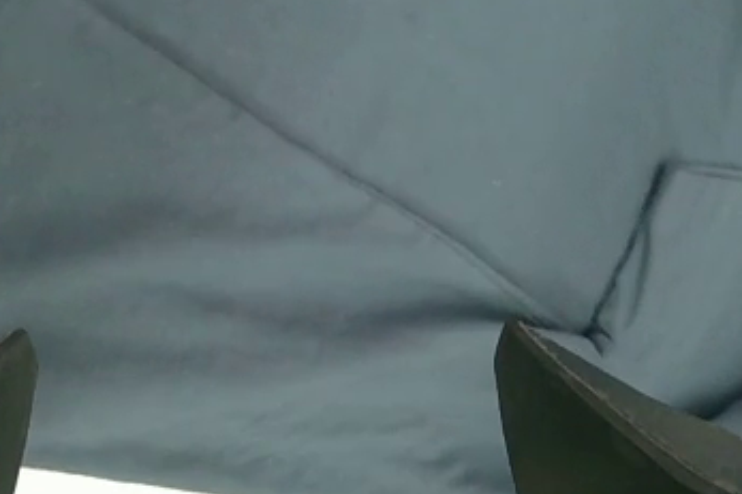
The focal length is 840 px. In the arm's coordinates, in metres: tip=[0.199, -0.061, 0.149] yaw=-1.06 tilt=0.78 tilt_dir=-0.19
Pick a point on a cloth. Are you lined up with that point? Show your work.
Cloth: at (285, 84)
Going straight down, the gripper lands at: (23, 184)
Offset right in the picture: about 0.097 m
Offset up in the picture: about 0.025 m
Picture right, in the arm's axes = (cos(yaw), sin(yaw)) = (cos(-1.06), sin(-1.06)) = (0.489, -0.872)
Picture up, in the arm's axes = (-sin(yaw), cos(yaw)) = (0.872, 0.489)
Move = offset right * picture right + offset up * picture up = 0.097 * (0.489, -0.872) + 0.025 * (0.872, 0.489) = (0.069, -0.072) m
Goal = tip + move = (0.199, -0.061) + (0.069, -0.072) = (0.268, -0.133) m
Distance to move = sqrt(0.069^2 + (-0.072)^2) = 0.100 m
Lined up (within 0.02 m)? 0.100 >= 0.02, so no
